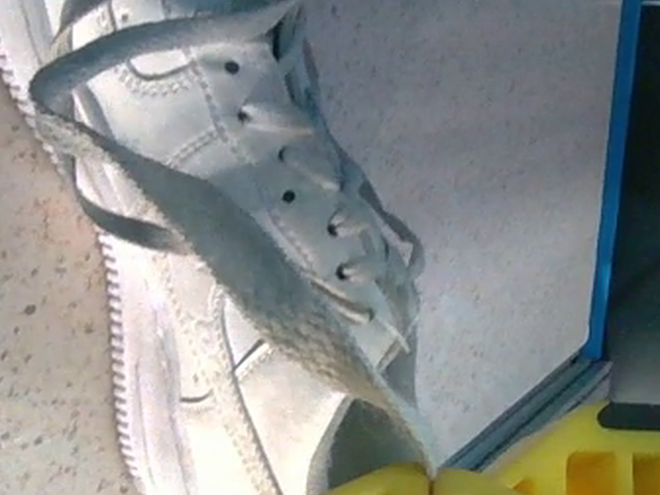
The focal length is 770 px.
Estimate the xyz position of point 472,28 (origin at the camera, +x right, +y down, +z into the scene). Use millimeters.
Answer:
(84, -129, 441)

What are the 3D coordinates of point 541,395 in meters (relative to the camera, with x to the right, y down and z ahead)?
(0.184, 0.129, 0.652)

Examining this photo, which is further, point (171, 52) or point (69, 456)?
point (69, 456)

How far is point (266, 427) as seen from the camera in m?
0.235

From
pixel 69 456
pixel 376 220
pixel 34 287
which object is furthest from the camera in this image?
pixel 69 456

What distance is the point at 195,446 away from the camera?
0.264 meters

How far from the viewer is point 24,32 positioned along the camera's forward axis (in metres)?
0.215

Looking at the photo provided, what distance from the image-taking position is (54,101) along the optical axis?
0.205 m

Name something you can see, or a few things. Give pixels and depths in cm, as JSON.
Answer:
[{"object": "light shoe", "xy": [167, 95], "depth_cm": 20.7}]

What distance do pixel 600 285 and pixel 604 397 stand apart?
0.124 metres

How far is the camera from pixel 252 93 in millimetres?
210

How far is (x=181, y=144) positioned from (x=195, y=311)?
0.051 m

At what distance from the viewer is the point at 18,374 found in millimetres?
261

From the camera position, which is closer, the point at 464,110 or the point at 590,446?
the point at 590,446

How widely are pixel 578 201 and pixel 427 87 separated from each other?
269 mm

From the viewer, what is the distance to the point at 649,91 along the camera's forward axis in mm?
702

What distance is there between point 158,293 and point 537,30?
36.5cm

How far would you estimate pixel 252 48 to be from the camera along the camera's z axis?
207 mm
